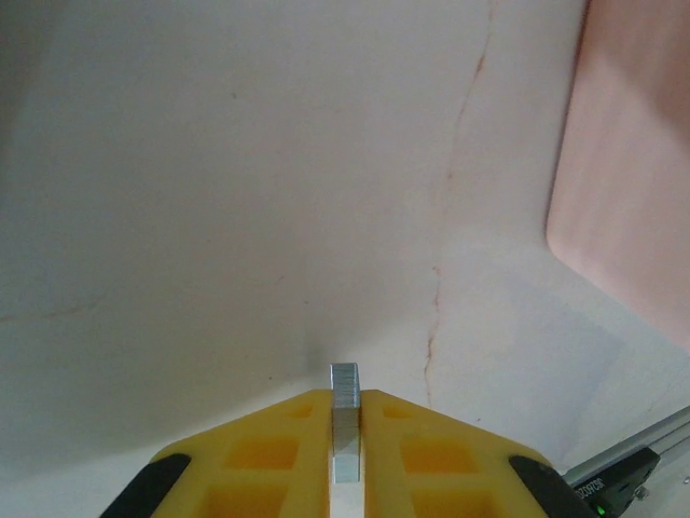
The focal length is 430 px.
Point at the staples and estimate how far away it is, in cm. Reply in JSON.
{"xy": [343, 422], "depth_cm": 9.0}
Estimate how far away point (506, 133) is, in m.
0.098
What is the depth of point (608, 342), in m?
0.187
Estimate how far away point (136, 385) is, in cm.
8.0
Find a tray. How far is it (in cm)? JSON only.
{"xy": [636, 162], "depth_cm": 8.9}
